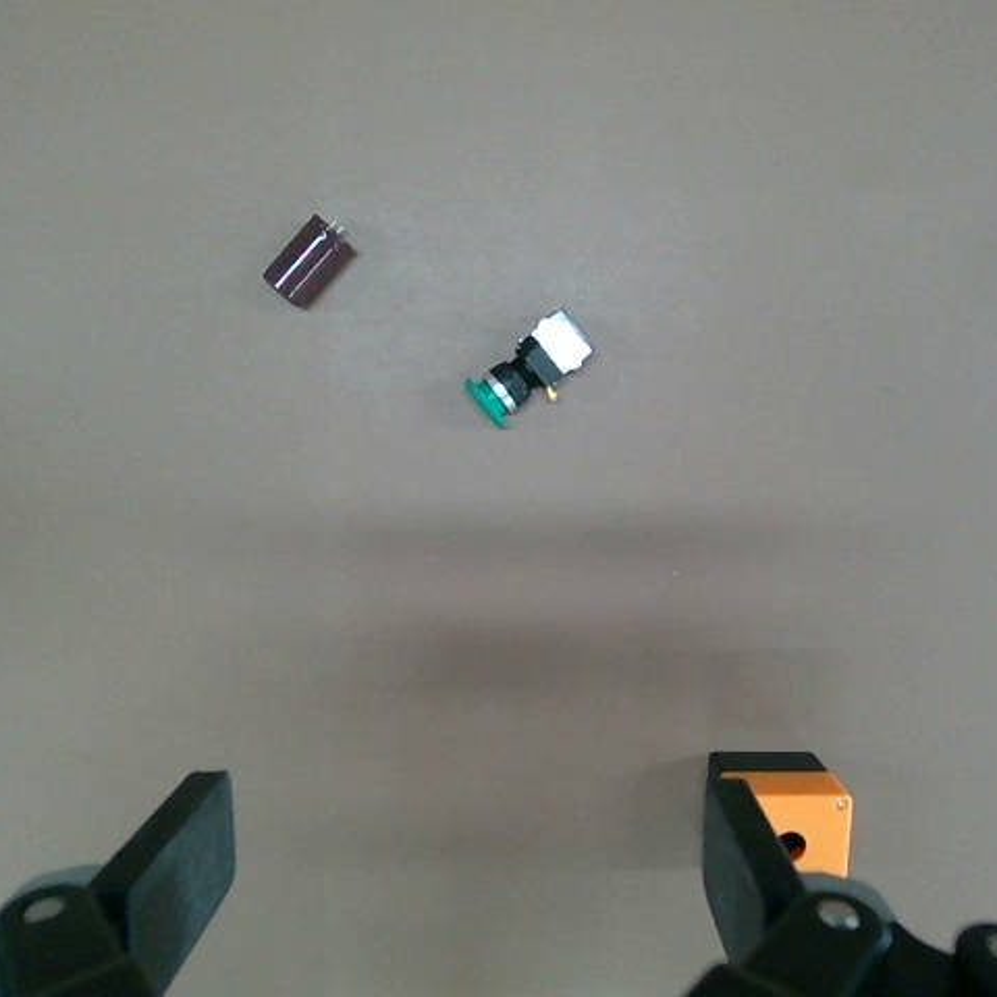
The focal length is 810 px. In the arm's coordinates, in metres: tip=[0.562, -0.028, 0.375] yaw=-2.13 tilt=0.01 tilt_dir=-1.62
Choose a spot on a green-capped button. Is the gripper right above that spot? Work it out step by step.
Green-capped button: pixel (528, 372)
Where the gripper would land: (500, 530)
Gap right in the image: about 0.020 m
Gap up in the image: about 0.102 m
Image right, in the arm's axes = (cos(yaw), sin(yaw)) = (cos(-2.13), sin(-2.13)) = (-0.531, -0.848)
Image up, in the arm's axes = (-sin(yaw), cos(yaw)) = (0.848, -0.531)
Move = gap right * image right + gap up * image up = 0.020 * (-0.531, -0.848) + 0.102 * (0.848, -0.531) = (0.076, -0.071) m
Target = tip + move = (0.562, -0.028) + (0.076, -0.071) = (0.638, -0.099) m
Distance to move = sqrt(0.076^2 + (-0.071)^2) = 0.104 m
Lined up (within 0.02 m)? 0.104 >= 0.02, so no
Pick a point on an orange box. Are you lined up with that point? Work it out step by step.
Orange box: pixel (794, 817)
Where the gripper would land: (500, 530)
Gap right in the image: about 0.182 m
Gap up in the image: about -0.180 m
Image right, in the arm's axes = (cos(yaw), sin(yaw)) = (cos(-2.13), sin(-2.13)) = (-0.531, -0.848)
Image up, in the arm's axes = (-sin(yaw), cos(yaw)) = (0.848, -0.531)
Move = gap right * image right + gap up * image up = 0.182 * (-0.531, -0.848) + (-0.180) * (0.848, -0.531) = (-0.249, -0.059) m
Target = tip + move = (0.562, -0.028) + (-0.249, -0.059) = (0.313, -0.087) m
Distance to move = sqrt((-0.249)^2 + (-0.059)^2) = 0.256 m
Lined up (within 0.02 m)? 0.256 >= 0.02, so no
